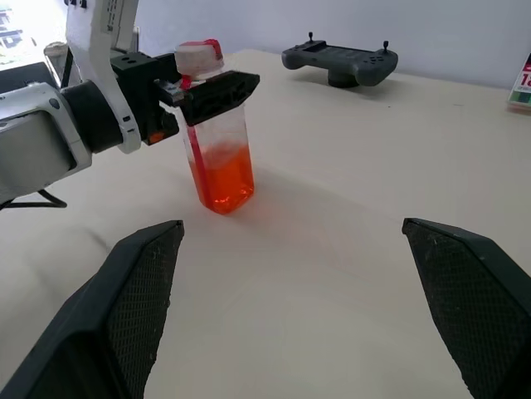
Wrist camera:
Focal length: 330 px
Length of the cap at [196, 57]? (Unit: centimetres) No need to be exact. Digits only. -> 4
